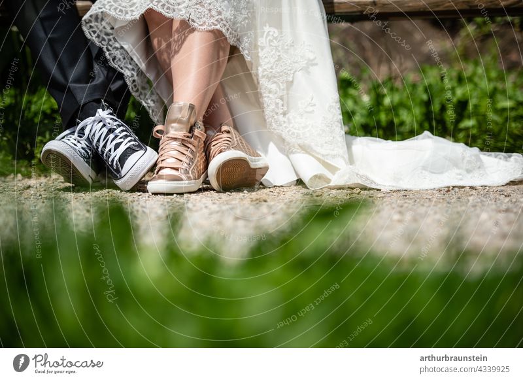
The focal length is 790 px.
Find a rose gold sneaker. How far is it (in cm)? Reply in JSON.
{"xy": [179, 152], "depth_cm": 132.5}
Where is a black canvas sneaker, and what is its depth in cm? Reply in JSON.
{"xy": [117, 147], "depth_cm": 136.4}
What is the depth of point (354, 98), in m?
1.863
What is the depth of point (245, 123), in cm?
153.7
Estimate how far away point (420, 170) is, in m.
1.456
